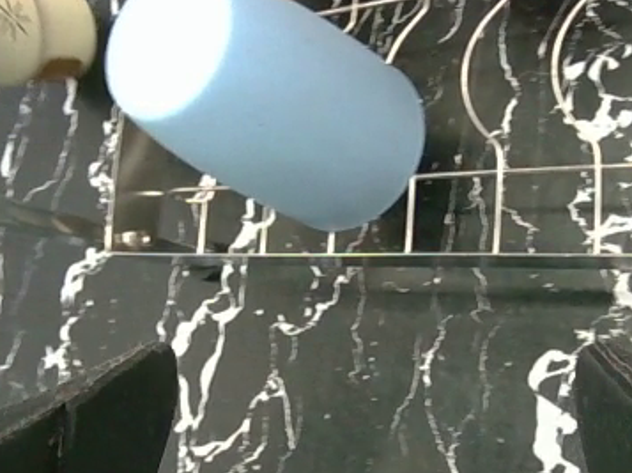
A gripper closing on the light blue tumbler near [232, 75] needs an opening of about 2.5 inches.
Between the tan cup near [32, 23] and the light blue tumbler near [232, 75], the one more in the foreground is the light blue tumbler.
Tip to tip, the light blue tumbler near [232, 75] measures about 4.7 inches.
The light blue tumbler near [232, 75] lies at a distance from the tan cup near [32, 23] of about 12.2 inches.
